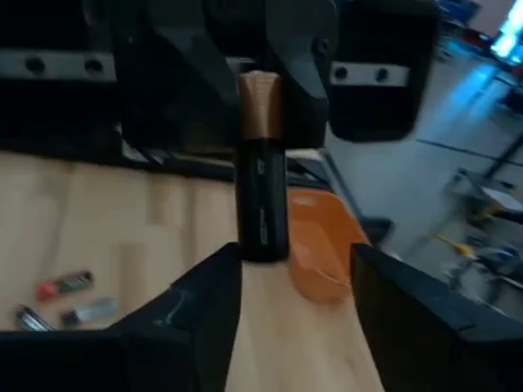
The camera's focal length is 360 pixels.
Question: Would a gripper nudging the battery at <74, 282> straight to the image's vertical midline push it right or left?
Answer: Right

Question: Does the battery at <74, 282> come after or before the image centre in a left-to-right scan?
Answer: Before

